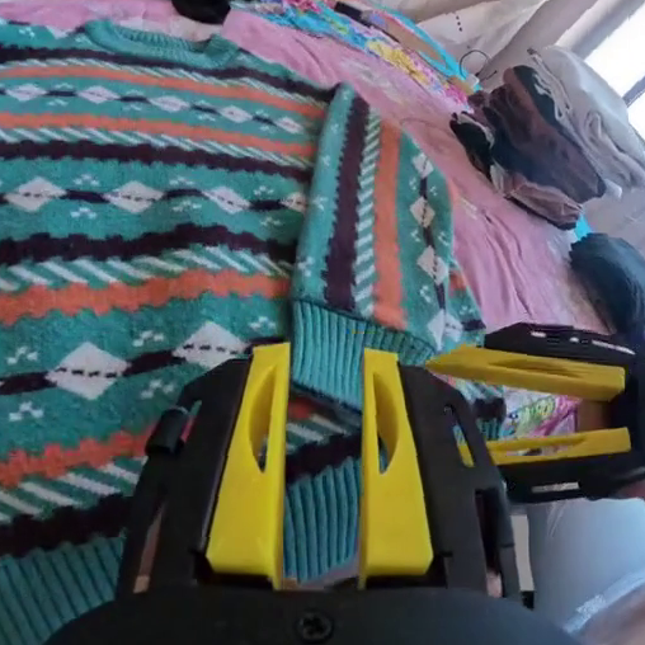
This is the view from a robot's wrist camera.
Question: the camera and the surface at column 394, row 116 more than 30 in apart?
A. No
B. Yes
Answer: A.

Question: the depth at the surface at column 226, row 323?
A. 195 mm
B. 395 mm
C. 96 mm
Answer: A.

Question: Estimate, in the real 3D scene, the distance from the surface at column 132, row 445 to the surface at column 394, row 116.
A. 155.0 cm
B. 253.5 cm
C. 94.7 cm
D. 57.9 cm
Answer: D.

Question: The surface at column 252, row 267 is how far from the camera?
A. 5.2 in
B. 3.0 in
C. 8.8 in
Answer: C.

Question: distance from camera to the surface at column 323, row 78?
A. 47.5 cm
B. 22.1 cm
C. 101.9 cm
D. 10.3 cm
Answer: A.

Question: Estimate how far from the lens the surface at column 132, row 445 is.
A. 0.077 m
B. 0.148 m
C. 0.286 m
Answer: B.

